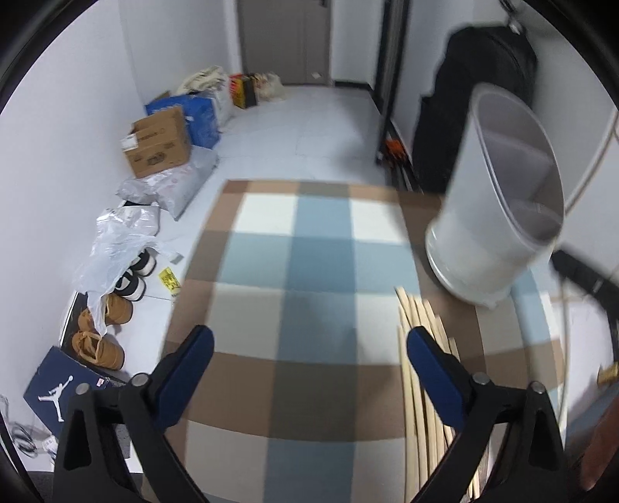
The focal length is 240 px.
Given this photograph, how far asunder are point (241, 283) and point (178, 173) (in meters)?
0.82

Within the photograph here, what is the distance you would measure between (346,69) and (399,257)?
2.28 metres

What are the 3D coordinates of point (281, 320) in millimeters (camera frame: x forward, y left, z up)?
(191, 22, -46)

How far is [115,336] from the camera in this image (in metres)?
0.54

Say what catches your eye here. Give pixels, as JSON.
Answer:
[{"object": "shoebox", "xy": [62, 387]}]

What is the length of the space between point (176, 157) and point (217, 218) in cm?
76.8

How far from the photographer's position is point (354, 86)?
1.75 m

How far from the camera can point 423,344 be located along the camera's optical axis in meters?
0.09

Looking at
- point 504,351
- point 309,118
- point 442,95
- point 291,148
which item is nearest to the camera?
point 504,351

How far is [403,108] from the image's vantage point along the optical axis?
3.152 feet

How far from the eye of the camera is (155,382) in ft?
0.20

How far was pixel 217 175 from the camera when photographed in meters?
0.96

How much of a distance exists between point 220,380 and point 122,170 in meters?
1.03

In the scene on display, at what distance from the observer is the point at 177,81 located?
919 millimetres

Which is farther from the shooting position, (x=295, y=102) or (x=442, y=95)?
(x=295, y=102)

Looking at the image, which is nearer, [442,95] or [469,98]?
[469,98]

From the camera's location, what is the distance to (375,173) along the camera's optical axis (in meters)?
0.96

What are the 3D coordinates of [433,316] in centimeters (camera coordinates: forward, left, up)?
(18.9, -11.1, -4.7)
